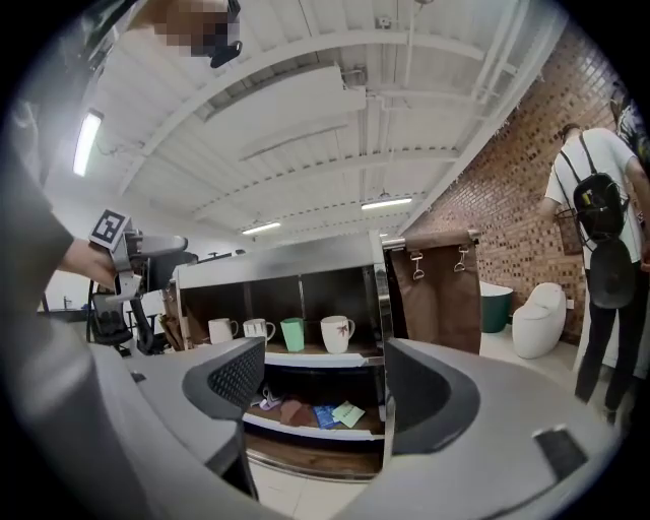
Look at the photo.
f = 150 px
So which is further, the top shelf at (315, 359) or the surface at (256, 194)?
surface at (256, 194)
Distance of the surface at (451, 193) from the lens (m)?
2.59
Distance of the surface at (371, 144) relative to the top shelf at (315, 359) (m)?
2.86
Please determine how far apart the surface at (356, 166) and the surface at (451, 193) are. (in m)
2.15
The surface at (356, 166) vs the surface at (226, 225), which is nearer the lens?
surface at (356, 166)
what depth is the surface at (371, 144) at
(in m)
2.09
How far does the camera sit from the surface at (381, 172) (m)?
2.84
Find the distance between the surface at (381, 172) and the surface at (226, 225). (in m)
4.38
